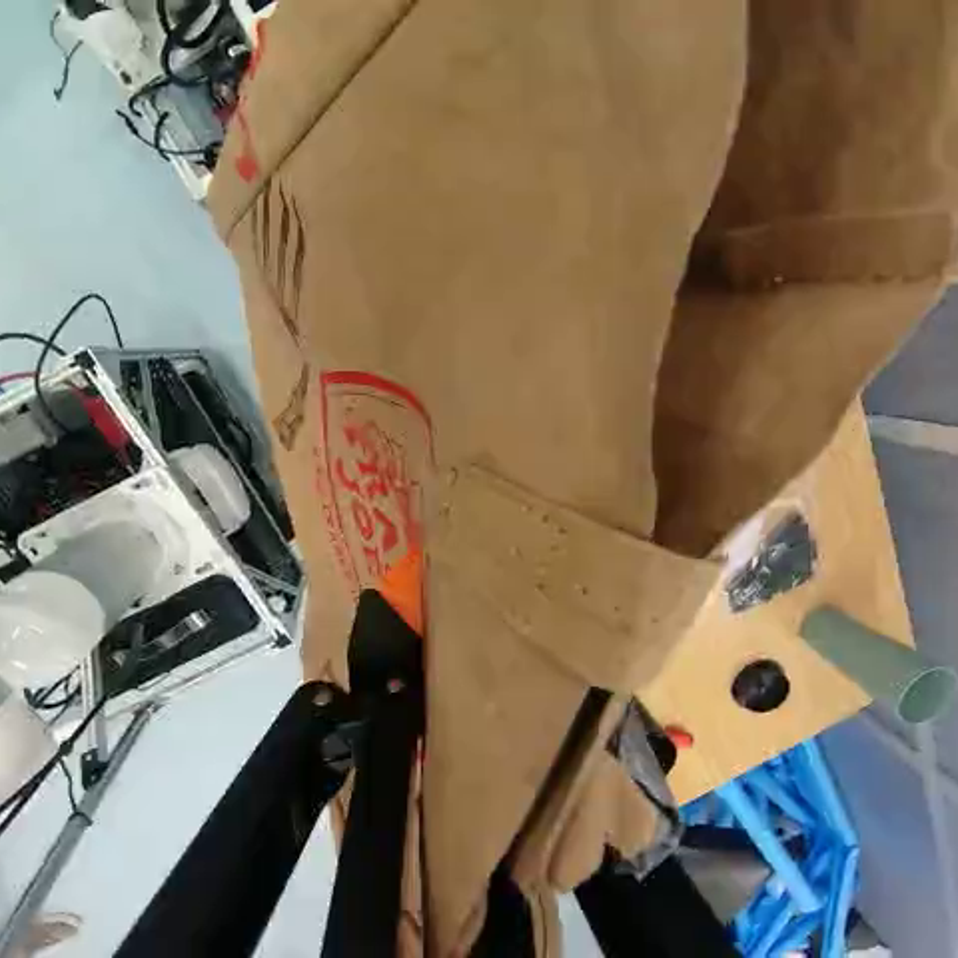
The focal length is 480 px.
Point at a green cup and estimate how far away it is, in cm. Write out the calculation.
Position in the image: (879, 663)
Edges: (862, 687), (889, 638)
Apparent size = √((889 - 862)² + (687 - 638)²) = 56 px
True size ≈ 7.9 cm
Distance = focal length · true size / apparent size = 480 · 7.9 / 56 = 67.7 cm
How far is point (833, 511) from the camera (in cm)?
69.5
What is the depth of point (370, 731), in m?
0.117
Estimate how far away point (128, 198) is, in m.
1.065
